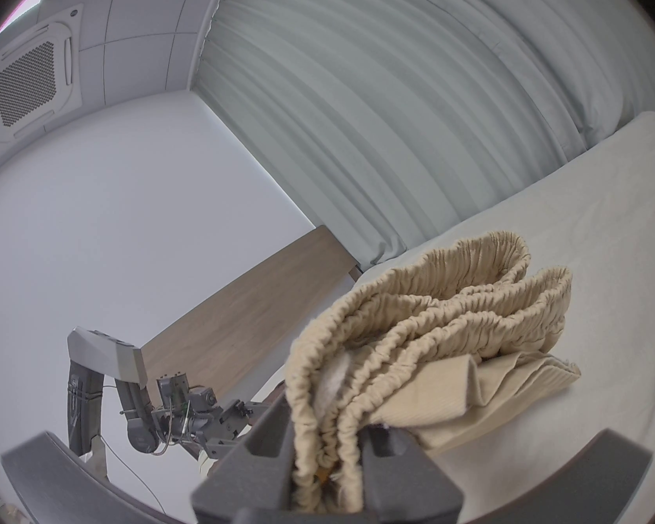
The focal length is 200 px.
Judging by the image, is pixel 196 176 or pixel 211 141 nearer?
pixel 196 176

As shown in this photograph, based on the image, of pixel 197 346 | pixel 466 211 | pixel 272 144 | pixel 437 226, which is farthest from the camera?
pixel 272 144

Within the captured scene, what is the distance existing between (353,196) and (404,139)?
458 mm

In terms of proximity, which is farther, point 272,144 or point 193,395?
point 272,144

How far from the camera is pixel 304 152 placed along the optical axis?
1259 millimetres

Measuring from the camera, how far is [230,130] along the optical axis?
1.476 m

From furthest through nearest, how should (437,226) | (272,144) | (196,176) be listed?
(272,144), (196,176), (437,226)

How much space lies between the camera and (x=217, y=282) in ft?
3.303

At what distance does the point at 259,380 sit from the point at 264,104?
5.643 feet

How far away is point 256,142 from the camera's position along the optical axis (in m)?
1.390

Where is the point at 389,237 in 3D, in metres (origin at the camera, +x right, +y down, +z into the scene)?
(0.392, -0.160, 1.267)

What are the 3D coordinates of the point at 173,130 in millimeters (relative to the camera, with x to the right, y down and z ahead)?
(-1216, -1075, 1222)

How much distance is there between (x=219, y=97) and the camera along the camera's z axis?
1.352m

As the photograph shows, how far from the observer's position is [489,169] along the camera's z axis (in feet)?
2.431

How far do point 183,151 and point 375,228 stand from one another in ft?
4.894

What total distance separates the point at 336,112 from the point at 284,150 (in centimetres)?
47.5

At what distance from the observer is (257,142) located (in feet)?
4.540

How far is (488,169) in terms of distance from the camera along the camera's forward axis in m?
0.746

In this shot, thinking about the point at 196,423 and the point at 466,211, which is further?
the point at 466,211

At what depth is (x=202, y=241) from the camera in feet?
3.455

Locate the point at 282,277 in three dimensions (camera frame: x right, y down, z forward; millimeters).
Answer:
(-258, 90, 1152)

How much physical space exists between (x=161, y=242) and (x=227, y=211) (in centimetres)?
44.6

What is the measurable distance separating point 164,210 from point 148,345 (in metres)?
0.767
